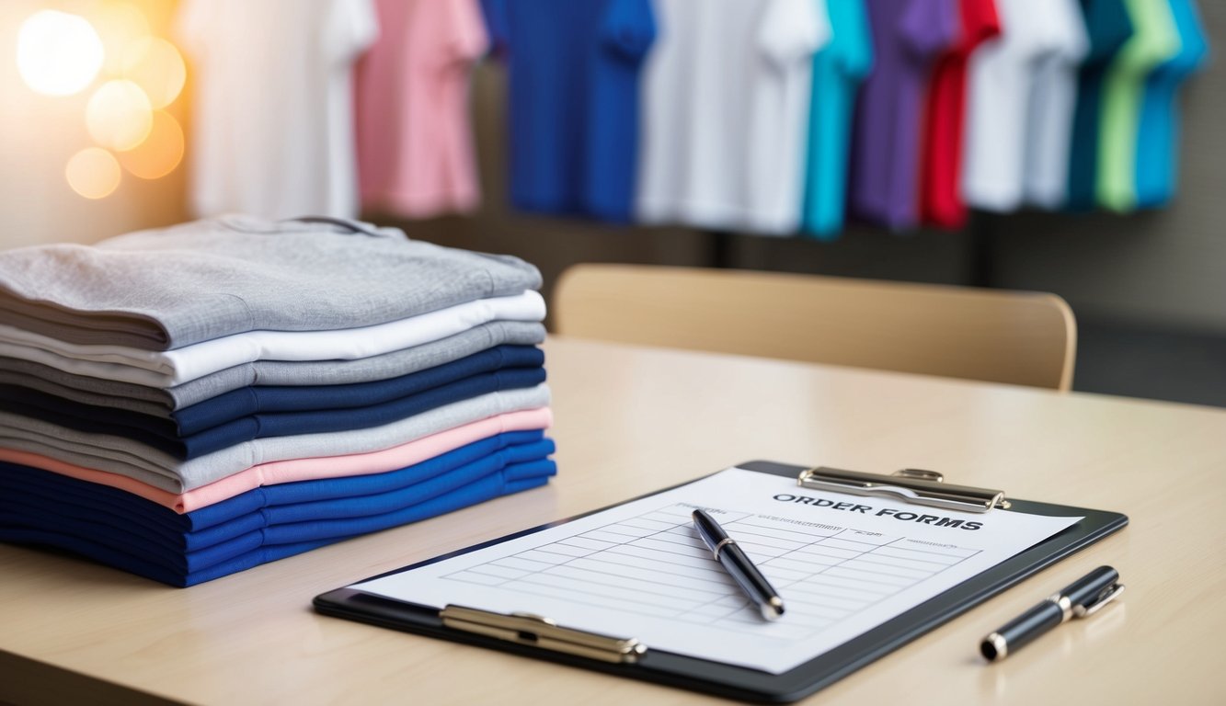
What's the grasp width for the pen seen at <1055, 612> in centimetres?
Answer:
1.2 cm
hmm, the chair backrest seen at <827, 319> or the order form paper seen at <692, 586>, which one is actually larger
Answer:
the chair backrest
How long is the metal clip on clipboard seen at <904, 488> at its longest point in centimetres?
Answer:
10.9 cm
